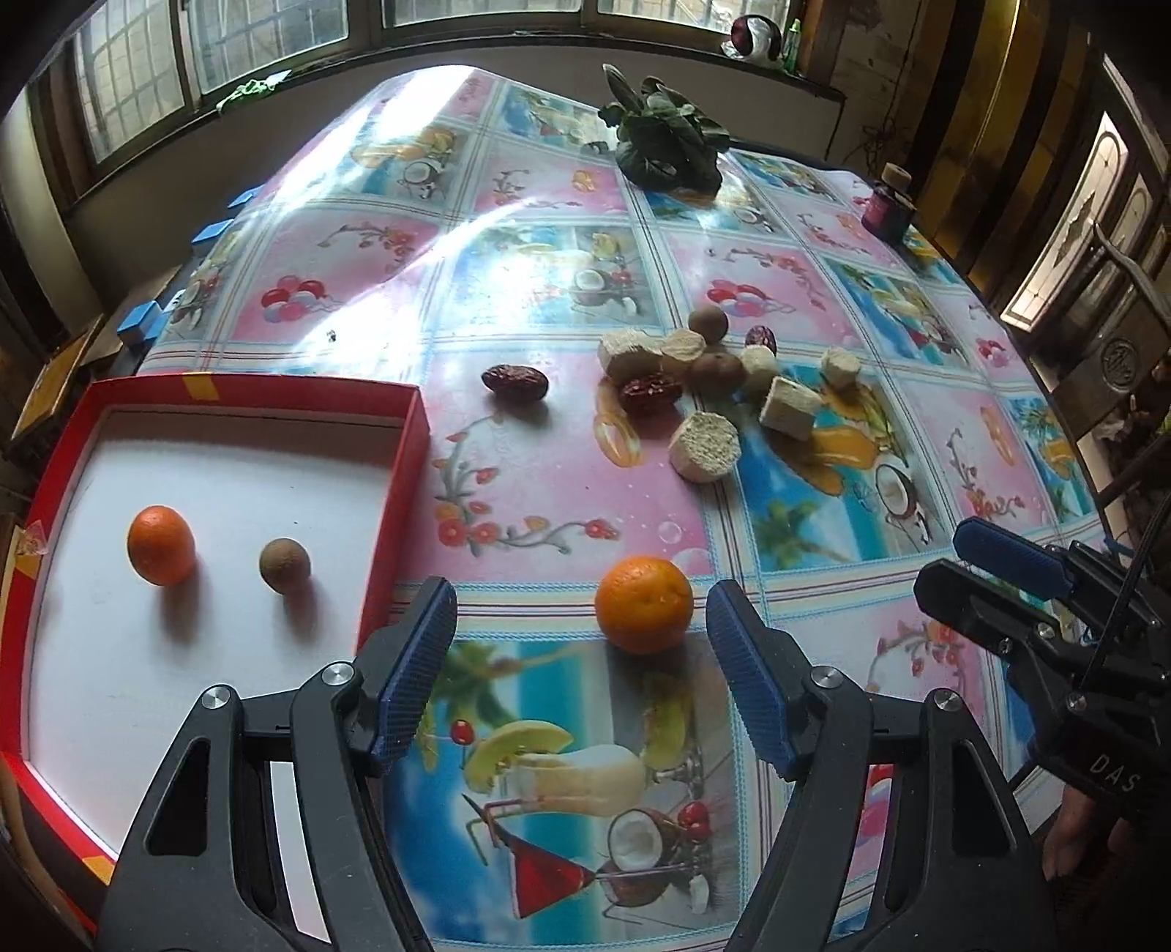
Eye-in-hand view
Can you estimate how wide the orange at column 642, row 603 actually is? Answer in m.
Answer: approximately 0.03 metres
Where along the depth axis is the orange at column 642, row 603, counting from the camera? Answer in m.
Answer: approximately 0.14 metres
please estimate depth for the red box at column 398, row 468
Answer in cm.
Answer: approximately 16 centimetres
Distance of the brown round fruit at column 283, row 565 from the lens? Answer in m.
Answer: approximately 0.14 metres
